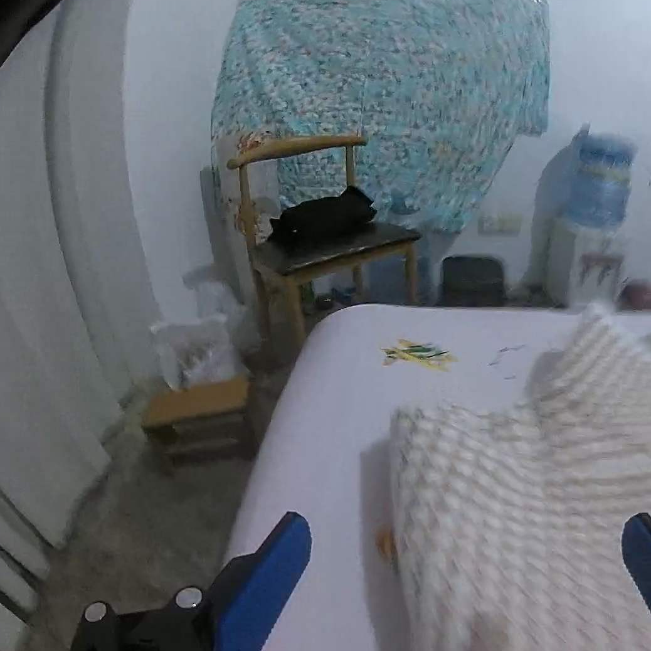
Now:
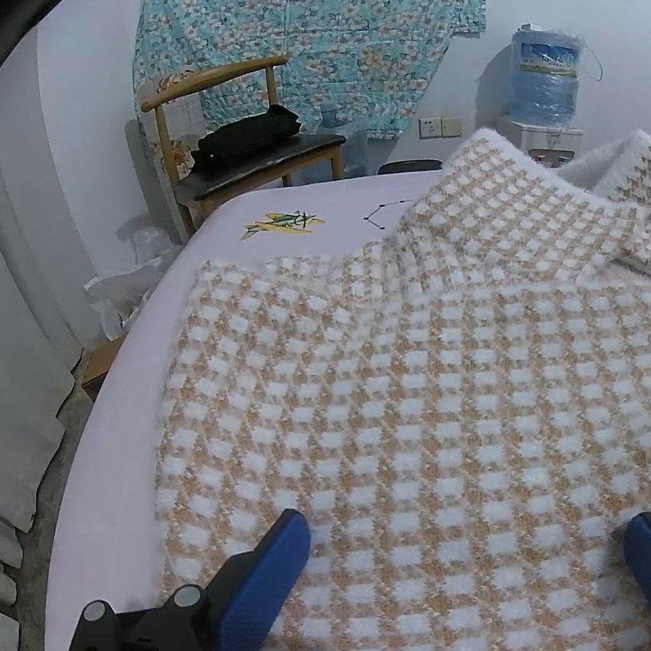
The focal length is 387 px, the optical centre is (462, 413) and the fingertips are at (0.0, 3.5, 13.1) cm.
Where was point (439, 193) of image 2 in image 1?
[571, 371]
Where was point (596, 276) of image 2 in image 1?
out of view
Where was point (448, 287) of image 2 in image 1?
[584, 457]
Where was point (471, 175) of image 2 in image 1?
[591, 355]
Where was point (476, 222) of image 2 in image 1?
[598, 398]
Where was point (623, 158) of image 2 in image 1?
out of view
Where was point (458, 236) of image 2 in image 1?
[587, 411]
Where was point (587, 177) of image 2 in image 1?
out of view
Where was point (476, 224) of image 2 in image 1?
[598, 400]
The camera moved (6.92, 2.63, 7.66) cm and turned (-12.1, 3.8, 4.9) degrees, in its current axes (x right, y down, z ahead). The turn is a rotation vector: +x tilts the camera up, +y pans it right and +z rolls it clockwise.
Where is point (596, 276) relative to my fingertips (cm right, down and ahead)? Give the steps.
In image 1: out of view, so can't triangulate
Depth ≈ 18.2 cm
Right of the camera ≈ 6.9 cm
Down from the camera ≈ -7.1 cm
Offset = (right, down, depth) - fingertips = (6.9, -7.1, 18.2) - (0.0, 3.5, 13.1) = (6.9, -10.6, 5.1) cm
Is that point where the fingertips would close? no
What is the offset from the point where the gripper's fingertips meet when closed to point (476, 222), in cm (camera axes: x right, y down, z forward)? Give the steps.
In image 1: (598, 398)
Lens distortion: too large to triangulate
Depth ≈ 18.5 cm
Right of the camera ≈ 0.7 cm
Down from the camera ≈ -10.0 cm
Offset = (right, down, depth) - fingertips = (0.7, -10.0, 18.5) - (0.0, 3.5, 13.1) = (0.7, -13.5, 5.4) cm
Is that point where the fingertips would close? no
